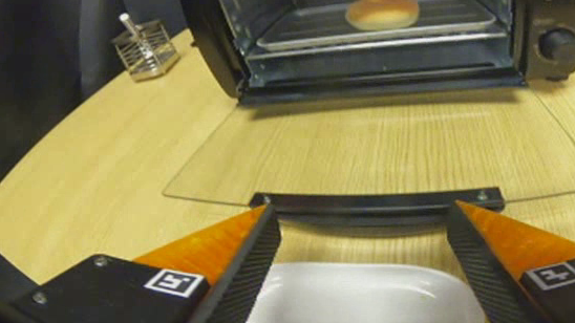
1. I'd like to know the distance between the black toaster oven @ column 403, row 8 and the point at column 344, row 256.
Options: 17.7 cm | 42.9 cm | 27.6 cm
27.6 cm
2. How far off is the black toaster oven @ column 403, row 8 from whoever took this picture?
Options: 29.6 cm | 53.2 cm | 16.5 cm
29.6 cm
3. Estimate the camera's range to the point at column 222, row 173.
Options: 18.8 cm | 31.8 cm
31.8 cm
